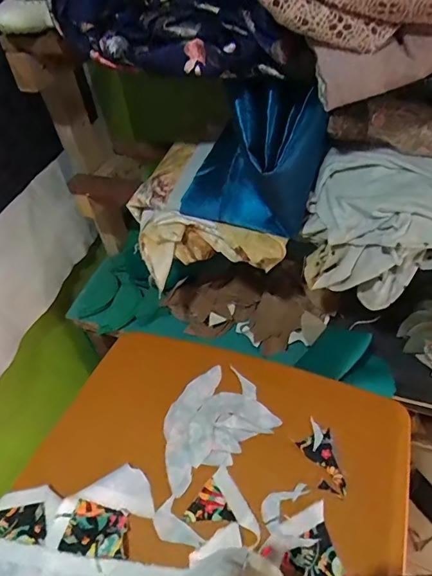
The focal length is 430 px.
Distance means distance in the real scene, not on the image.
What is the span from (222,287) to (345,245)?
337 millimetres

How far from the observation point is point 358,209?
55.0 centimetres

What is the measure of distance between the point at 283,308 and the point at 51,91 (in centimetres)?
56.2

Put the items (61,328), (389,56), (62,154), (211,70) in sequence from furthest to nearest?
1. (61,328)
2. (62,154)
3. (211,70)
4. (389,56)

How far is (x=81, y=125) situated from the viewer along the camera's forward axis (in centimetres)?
80.4

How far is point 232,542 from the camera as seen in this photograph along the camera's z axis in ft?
1.626

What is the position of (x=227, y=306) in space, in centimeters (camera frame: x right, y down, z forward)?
(2.3, 3.7, 84.5)

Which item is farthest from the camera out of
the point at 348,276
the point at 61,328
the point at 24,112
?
the point at 61,328

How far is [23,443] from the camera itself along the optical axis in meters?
0.906

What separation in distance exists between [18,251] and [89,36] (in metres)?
0.442

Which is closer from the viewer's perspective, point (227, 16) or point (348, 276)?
point (227, 16)

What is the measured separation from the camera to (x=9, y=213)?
31.19 inches

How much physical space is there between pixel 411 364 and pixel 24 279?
0.721m

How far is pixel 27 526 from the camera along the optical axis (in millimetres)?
541

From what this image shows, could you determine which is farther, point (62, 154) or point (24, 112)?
point (62, 154)

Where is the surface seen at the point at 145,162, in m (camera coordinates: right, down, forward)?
(-0.151, -0.270, 0.925)

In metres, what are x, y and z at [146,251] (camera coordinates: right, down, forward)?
(-0.109, -0.058, 0.676)

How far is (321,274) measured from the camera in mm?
619

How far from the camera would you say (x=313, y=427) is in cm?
58.8

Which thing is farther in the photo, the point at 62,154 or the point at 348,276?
the point at 62,154

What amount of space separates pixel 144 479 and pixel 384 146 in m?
0.535

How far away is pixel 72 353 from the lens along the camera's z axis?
3.418ft

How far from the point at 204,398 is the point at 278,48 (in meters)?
0.466
